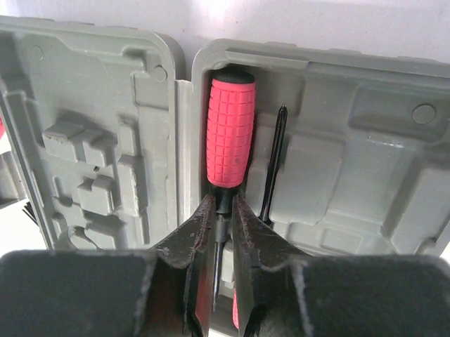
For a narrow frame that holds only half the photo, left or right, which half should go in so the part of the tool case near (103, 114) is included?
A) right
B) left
B)
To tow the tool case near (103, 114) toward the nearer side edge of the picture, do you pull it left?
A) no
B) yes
B)
